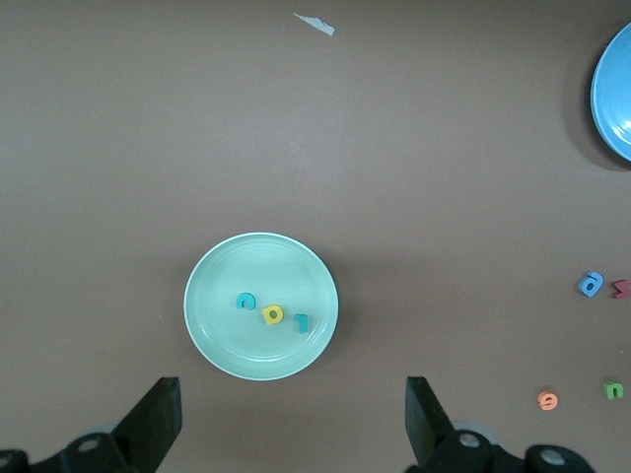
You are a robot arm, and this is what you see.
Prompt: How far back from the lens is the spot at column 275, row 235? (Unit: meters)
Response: About 0.483 m

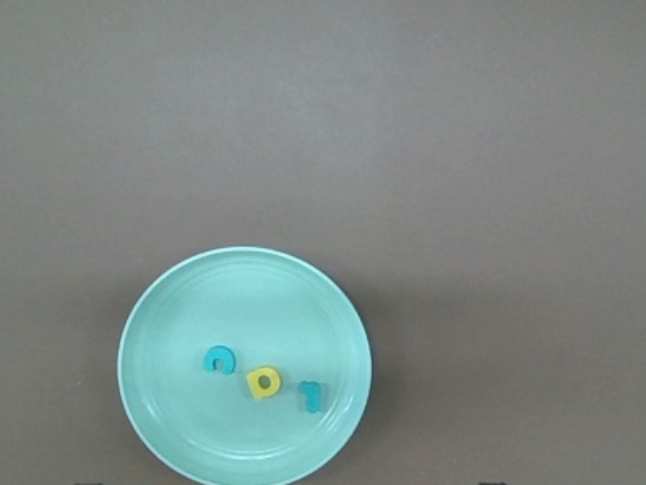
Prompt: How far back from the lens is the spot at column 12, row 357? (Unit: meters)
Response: About 0.512 m

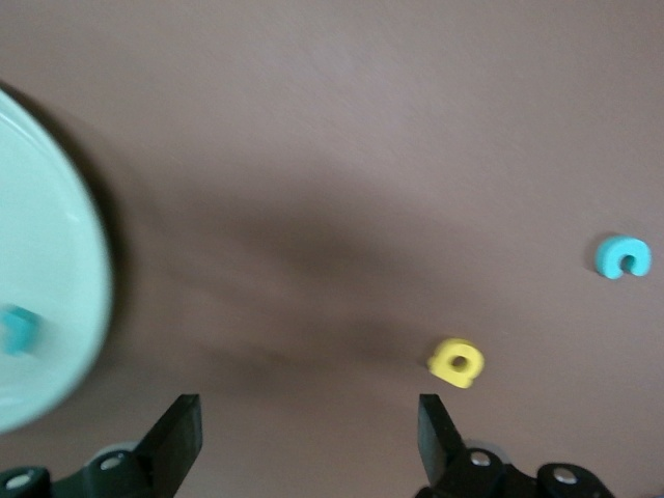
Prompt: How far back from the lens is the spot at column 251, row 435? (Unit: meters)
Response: About 0.244 m

